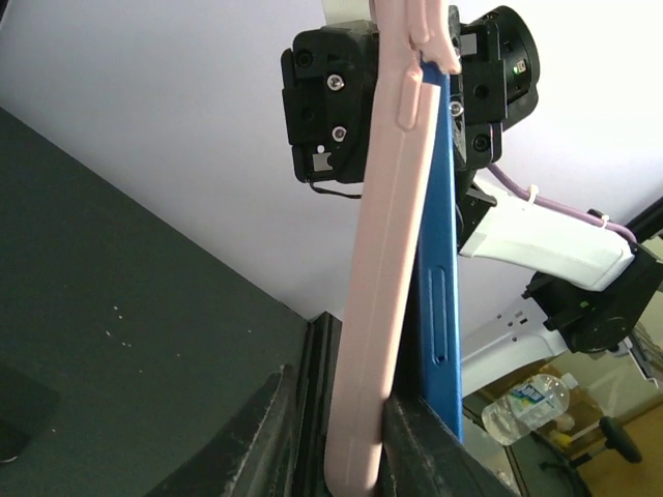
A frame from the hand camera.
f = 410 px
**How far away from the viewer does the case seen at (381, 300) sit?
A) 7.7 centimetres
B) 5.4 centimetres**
A

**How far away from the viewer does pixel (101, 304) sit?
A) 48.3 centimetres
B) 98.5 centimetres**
A

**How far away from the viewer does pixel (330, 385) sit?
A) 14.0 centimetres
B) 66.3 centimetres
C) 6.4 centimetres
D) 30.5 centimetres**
B

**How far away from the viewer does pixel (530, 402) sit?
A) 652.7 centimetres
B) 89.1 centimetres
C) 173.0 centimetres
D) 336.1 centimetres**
B

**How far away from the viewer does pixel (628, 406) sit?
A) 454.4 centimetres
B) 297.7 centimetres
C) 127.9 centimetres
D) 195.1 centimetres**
B

